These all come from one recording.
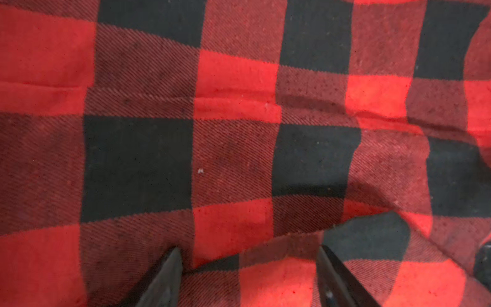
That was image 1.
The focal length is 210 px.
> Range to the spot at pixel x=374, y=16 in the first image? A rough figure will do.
10 centimetres
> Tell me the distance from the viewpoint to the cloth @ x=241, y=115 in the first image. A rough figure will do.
9 centimetres
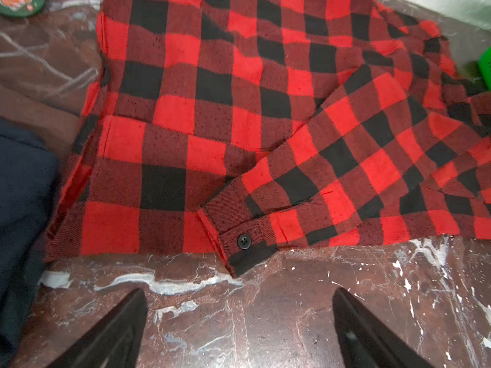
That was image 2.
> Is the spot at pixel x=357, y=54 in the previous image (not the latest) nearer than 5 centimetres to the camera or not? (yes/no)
No
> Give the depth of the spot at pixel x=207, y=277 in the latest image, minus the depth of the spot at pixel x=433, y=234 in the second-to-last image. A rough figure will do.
8 centimetres
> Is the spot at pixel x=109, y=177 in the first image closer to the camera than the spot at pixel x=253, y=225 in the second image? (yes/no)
Yes
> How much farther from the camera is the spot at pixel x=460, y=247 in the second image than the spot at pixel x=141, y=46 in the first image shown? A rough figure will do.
21 centimetres
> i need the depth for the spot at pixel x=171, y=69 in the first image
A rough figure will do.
8 centimetres
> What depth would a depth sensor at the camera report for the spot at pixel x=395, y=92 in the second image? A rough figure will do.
29 centimetres
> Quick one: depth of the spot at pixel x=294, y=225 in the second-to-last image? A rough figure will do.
10 centimetres
